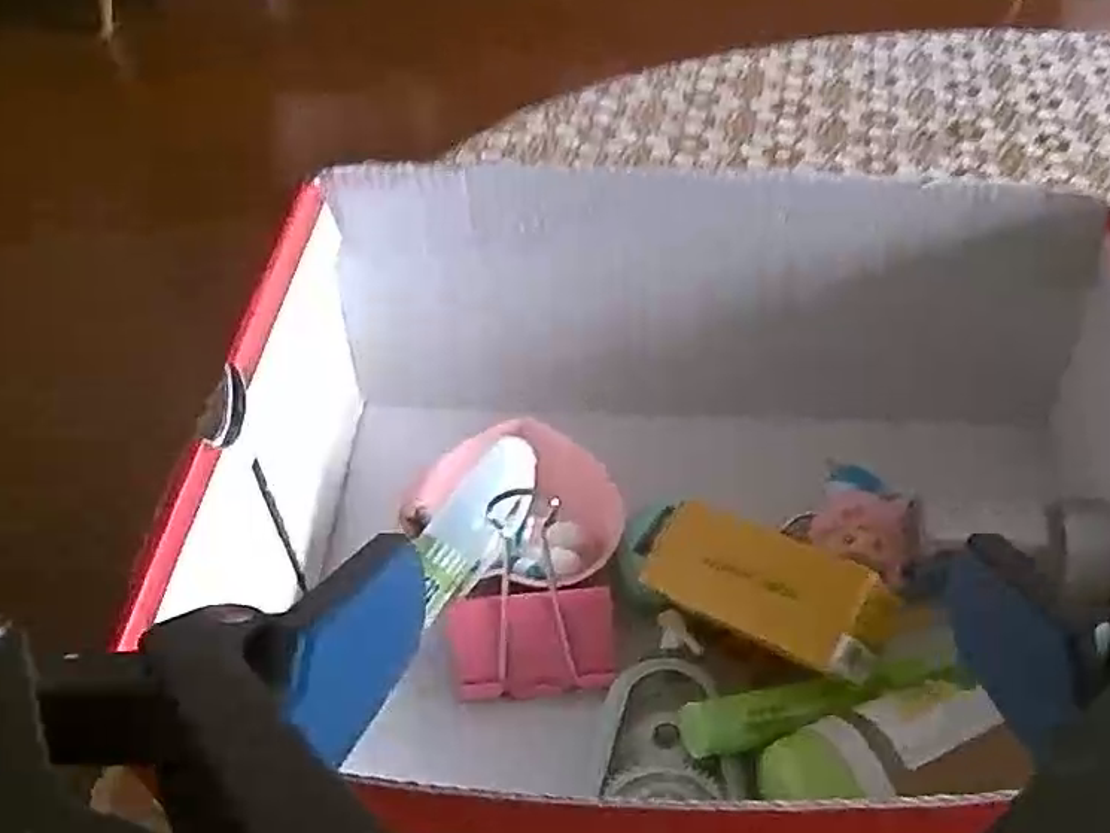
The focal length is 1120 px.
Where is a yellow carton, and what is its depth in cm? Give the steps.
Pixel: (763, 584)
Edges: (737, 642), (785, 532)
Apparent size = √((785 − 737)² + (642 − 532)²) = 120 px
True size ≈ 3.5 cm
Distance from the camera = focal length × true size ÷ apparent size = 1120 × 3.5 ÷ 120 = 32.7 cm
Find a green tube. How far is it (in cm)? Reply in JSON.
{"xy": [808, 704], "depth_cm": 29.8}
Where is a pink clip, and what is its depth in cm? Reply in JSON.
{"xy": [532, 644], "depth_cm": 33.2}
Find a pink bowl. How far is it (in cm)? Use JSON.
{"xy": [592, 488], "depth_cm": 36.4}
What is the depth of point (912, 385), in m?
0.417
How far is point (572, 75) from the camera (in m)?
1.615
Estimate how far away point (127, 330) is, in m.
1.206
